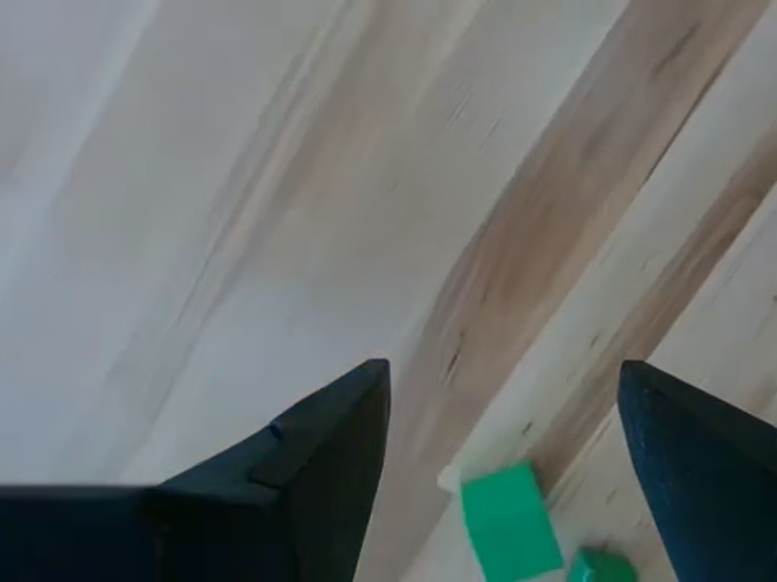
- remaining stroke from the gripper tips to the green cube located at (509, 518): 6 cm
- required vertical TCP shift to the green cube located at (509, 518), wrist frame: Down: 9 cm
